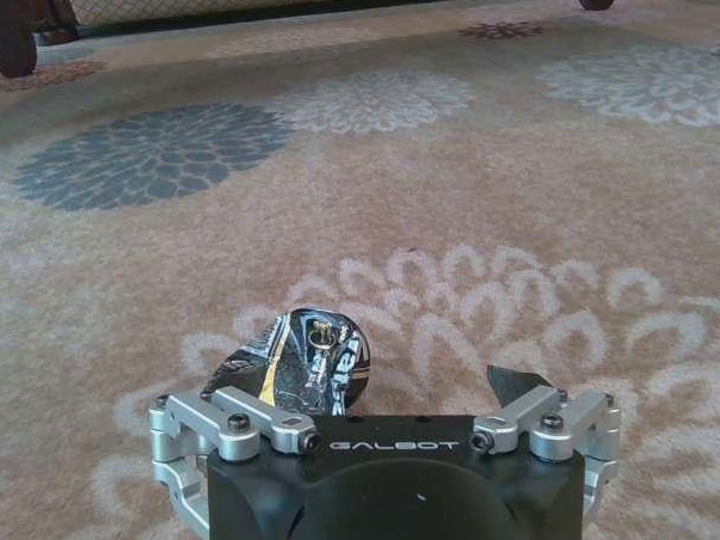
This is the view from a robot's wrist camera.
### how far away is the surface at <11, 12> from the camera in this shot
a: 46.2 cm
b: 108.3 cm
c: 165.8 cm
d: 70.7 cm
b

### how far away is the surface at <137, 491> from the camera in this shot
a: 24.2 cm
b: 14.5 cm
a

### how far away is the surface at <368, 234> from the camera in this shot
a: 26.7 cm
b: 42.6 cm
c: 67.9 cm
b

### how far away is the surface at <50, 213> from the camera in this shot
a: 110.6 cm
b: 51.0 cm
b

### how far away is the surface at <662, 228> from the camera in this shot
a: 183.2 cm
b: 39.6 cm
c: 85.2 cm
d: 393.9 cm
b

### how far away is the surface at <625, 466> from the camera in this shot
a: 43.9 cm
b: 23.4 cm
b

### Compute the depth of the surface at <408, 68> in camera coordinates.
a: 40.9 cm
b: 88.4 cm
b

